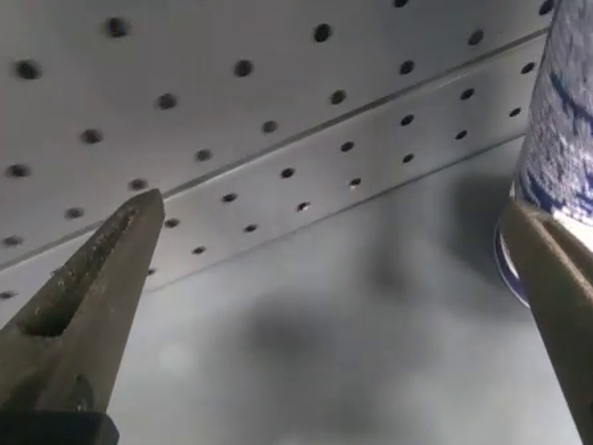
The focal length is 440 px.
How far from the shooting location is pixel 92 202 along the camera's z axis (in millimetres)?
150

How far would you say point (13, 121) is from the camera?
0.388ft

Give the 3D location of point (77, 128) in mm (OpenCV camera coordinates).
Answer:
(-63, -27, 126)

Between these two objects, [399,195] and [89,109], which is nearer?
[89,109]

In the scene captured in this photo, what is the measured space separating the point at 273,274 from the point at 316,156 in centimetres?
5.8

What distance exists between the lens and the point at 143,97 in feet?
0.411

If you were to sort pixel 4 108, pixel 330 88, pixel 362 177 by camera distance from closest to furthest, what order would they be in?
pixel 4 108 → pixel 330 88 → pixel 362 177

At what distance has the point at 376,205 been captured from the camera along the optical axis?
0.200 m

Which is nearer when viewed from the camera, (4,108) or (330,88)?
(4,108)

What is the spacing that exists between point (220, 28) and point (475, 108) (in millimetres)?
109

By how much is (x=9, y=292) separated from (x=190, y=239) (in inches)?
2.92

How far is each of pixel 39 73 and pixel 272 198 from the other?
92mm

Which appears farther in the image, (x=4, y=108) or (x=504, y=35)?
(x=504, y=35)

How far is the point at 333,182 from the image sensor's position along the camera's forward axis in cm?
18.3

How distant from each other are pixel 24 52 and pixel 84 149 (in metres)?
0.033

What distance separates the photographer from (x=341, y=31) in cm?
12.9

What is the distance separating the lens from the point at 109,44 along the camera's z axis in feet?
0.363

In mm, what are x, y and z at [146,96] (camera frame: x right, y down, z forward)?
(-43, -36, 125)

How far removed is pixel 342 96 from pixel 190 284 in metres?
0.108

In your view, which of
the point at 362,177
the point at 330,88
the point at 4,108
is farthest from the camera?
the point at 362,177

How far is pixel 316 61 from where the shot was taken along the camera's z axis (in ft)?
0.442

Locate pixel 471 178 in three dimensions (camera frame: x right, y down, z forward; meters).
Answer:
(0.079, -0.020, 0.197)

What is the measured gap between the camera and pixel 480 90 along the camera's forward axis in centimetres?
16.9
